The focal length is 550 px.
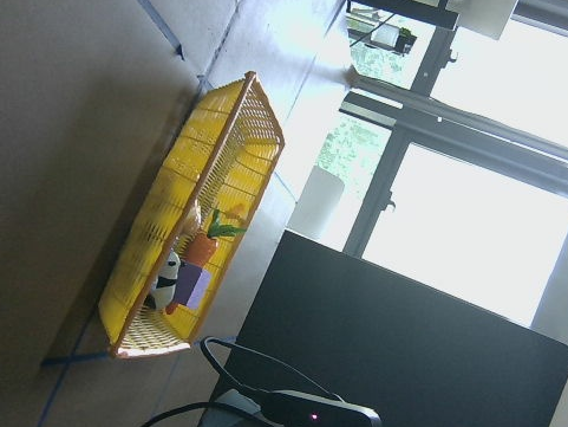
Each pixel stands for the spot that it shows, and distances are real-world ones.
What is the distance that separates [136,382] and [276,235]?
619mm

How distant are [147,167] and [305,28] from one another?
50.2 cm

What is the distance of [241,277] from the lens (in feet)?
4.267

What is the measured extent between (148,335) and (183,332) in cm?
12.2

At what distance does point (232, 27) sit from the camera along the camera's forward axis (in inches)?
30.32

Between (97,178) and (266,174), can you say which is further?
(266,174)

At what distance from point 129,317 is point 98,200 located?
143mm

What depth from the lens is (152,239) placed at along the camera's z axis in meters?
0.692

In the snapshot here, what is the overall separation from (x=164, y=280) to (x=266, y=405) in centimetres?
31.4

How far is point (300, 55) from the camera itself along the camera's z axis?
3.566 ft

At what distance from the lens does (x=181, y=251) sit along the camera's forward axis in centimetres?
88.5

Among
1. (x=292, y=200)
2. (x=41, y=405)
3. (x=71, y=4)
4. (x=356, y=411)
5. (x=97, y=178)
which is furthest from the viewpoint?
(x=292, y=200)

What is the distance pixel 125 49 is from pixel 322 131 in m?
0.963

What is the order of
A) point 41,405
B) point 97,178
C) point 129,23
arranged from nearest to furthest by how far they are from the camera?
1. point 129,23
2. point 97,178
3. point 41,405

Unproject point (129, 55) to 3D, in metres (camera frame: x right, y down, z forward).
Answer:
(-0.157, -0.161, 0.580)

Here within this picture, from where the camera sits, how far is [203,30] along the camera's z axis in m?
0.700

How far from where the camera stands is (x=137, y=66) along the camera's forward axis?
602 millimetres

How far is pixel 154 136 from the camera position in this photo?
688mm

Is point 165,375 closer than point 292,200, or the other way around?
point 165,375

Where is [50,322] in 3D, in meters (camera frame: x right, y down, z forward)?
(-0.261, 0.122, 0.629)

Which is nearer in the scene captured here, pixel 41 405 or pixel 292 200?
pixel 41 405

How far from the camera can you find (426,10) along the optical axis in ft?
4.224

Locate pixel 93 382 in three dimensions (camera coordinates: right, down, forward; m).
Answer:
(-0.266, 0.238, 0.783)
